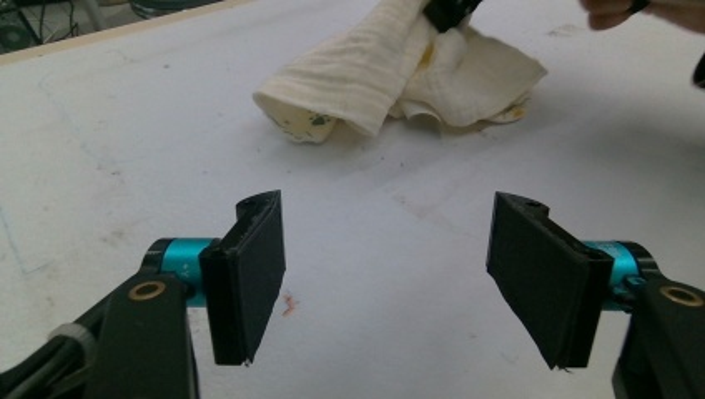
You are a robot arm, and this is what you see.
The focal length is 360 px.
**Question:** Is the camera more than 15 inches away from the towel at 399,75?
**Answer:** no

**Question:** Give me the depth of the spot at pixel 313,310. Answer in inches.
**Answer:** approximately 7 inches

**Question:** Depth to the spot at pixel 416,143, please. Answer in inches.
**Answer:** approximately 10 inches

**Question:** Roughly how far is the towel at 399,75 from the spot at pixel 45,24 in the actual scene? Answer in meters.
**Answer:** approximately 1.65 meters

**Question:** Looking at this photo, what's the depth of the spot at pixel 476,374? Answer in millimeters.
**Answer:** approximately 156 millimeters

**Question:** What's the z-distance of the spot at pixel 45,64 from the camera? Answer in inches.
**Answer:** approximately 13 inches

